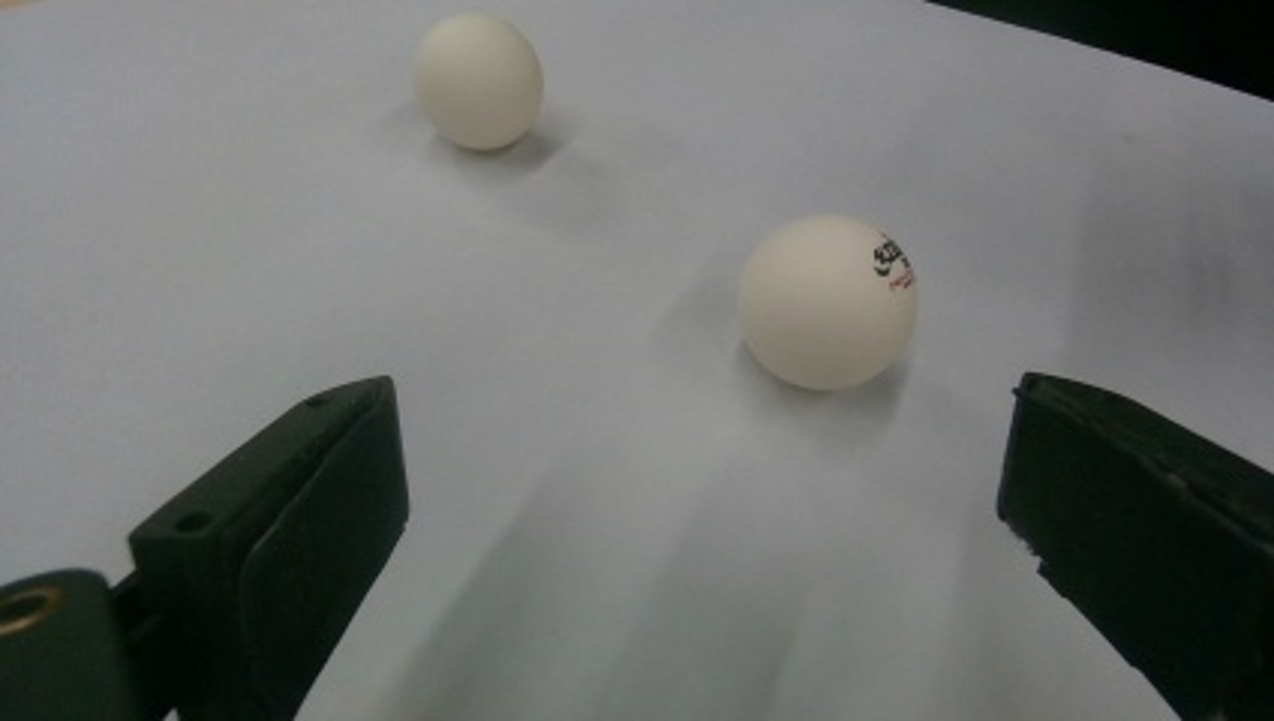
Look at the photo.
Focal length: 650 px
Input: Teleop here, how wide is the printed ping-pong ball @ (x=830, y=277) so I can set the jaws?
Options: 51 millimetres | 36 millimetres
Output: 36 millimetres
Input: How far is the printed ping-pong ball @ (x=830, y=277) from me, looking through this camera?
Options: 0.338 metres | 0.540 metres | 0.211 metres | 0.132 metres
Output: 0.132 metres
